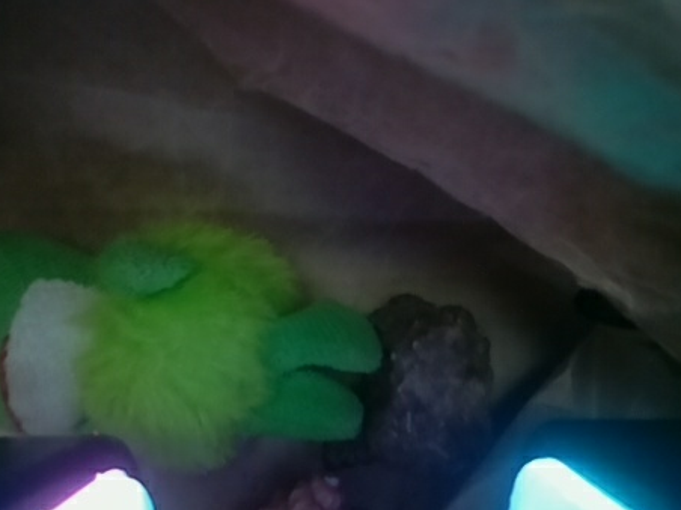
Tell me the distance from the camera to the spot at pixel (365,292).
~11.1 cm
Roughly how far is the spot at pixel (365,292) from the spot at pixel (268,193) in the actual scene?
~3.0 cm
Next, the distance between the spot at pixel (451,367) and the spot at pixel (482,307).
~2.4 cm
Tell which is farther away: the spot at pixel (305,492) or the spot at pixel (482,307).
the spot at pixel (482,307)
